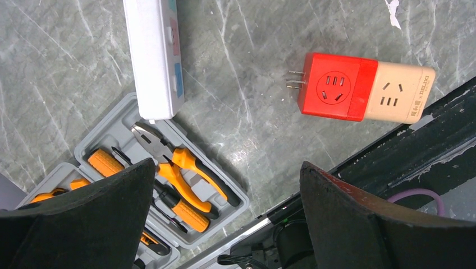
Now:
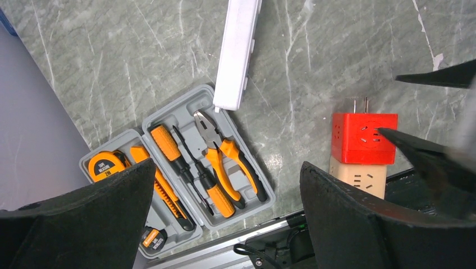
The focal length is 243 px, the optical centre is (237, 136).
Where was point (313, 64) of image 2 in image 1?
[255, 40]
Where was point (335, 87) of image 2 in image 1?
[286, 61]
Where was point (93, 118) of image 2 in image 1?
[17, 158]
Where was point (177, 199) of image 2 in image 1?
hidden
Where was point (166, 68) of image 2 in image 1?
[86, 81]
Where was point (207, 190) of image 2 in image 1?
[172, 208]
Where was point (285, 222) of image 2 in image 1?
[267, 219]
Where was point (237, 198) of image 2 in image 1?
[207, 209]
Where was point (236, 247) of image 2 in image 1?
[219, 259]
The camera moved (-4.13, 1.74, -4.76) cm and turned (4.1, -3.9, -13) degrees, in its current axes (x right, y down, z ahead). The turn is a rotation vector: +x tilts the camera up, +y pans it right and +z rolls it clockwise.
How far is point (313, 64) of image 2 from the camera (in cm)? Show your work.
Match in image 1: (255, 40)
Lens distortion: small
With the camera's turn undone = (255, 40) rotated by (-4.1, 3.9, 13) degrees = (290, 67)
Shift in x = 290 - 313 = -23 px
Pixels from centre = 290 - 237 = 53 px
Depth = (focal length · move right - pixels from centre · move ahead) / shift = (243 · (-4.13) - 53 · (-4.76)) / (-23) = (-1003.59 - (-252.28)) / (-23) = -751.31 / (-23) = 32.7 cm
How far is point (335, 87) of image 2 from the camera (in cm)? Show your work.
Match in image 1: (286, 61)
Lens distortion: small
With the camera's turn undone = (286, 61) rotated by (-4.1, 3.9, 13) degrees = (316, 93)
Shift in x = 316 - 335 = -19 px
Pixels from centre = 316 - 237 = 79 px
Depth = (focal length · move right - pixels from centre · move ahead) / shift = (243 · (-4.13) - 79 · (-4.76)) / (-19) = (-1003.59 - (-376.04)) / (-19) = -627.55 / (-19) = 33.0 cm
